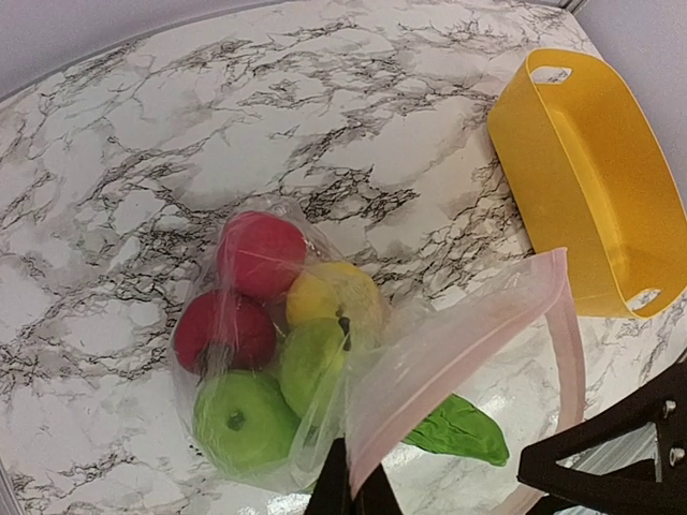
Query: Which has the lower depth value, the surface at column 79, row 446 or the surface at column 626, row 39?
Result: The surface at column 79, row 446.
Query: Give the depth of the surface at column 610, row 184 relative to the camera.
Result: ~41.9 cm.
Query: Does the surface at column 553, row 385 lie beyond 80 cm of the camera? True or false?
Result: False.
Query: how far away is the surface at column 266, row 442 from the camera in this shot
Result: ~19.9 cm.
